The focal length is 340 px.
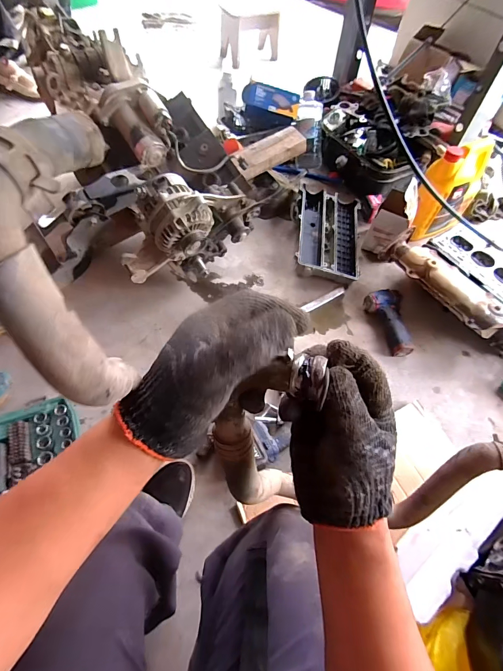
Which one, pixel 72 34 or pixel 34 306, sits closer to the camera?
pixel 34 306

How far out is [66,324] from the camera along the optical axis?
110 mm

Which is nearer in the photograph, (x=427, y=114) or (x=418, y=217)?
(x=418, y=217)

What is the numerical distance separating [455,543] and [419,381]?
1.447 ft

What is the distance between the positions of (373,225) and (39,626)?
1.150 meters

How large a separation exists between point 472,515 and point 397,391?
35.0 cm

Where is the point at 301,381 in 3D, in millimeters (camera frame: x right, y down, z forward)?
(35, 32, 239)

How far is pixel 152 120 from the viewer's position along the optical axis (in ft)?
2.541

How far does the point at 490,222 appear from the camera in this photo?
1.275 metres

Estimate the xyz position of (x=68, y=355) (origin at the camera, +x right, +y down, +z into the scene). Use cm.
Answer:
(-6.0, 0.6, 11.2)

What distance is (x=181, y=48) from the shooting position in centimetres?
183.9

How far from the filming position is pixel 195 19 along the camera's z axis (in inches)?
78.16

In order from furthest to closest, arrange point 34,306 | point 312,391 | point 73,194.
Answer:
point 73,194, point 312,391, point 34,306

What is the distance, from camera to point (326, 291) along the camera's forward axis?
104.3 centimetres

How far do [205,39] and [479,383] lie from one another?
218.6cm

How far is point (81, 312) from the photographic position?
1.006m

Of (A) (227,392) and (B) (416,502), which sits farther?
(B) (416,502)

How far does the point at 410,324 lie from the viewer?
3.666ft

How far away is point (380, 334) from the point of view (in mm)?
992

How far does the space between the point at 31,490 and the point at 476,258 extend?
3.759 feet

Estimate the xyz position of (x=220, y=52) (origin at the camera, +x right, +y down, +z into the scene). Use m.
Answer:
(-0.166, -1.500, 1.813)

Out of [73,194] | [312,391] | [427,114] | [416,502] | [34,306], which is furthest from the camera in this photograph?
[427,114]

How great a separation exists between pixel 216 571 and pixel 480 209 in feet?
4.589
